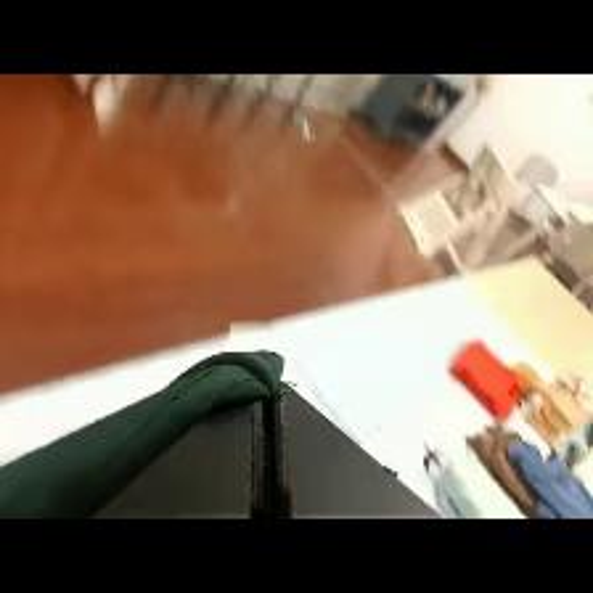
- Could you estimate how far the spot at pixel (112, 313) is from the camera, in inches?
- 79.0 inches
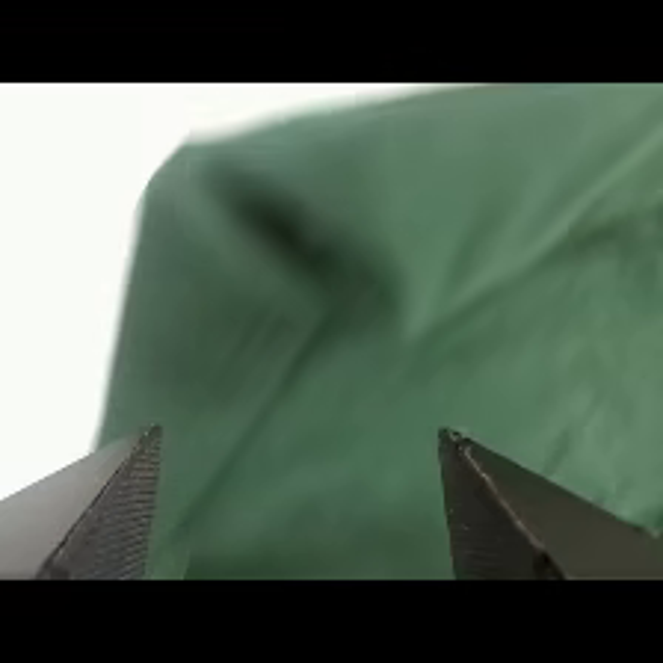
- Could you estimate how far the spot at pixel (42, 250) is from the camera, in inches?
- 9.8 inches
